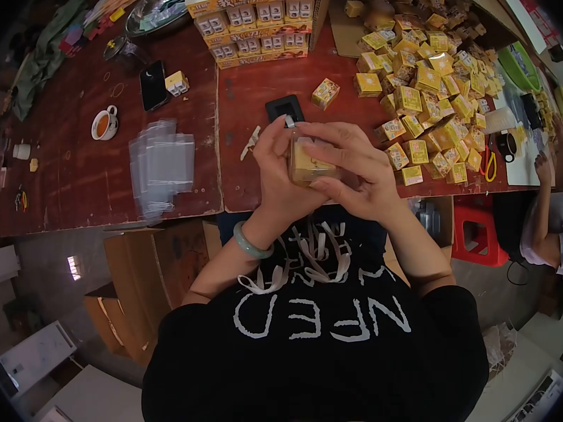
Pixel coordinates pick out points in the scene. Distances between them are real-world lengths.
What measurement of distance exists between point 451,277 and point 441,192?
233mm

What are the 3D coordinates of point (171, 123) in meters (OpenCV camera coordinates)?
(-0.242, -0.192, 0.402)

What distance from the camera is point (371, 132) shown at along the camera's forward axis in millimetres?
410

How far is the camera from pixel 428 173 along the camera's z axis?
1.319 feet

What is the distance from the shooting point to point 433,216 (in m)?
0.876

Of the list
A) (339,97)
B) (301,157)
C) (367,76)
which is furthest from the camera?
(339,97)

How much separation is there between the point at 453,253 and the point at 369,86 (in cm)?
104.9

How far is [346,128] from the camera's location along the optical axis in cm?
21.3

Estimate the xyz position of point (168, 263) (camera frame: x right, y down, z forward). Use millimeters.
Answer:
(-352, 161, 593)

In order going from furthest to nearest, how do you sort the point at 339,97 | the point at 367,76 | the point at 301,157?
the point at 339,97, the point at 367,76, the point at 301,157

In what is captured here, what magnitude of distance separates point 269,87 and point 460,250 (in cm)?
116.8

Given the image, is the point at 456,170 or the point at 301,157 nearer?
the point at 301,157

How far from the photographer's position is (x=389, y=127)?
357 millimetres

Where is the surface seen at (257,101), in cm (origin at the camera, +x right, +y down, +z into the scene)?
(-5.1, -23.2, 41.2)

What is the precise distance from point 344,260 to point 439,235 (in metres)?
0.869

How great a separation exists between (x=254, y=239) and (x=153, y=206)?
0.270 m

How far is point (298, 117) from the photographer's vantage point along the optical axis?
1.165ft

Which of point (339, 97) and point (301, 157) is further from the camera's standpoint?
point (339, 97)

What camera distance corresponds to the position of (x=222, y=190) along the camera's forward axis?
0.434 m

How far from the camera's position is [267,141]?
205 mm

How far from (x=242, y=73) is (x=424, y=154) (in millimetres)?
432

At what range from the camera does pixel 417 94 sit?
12.57 inches
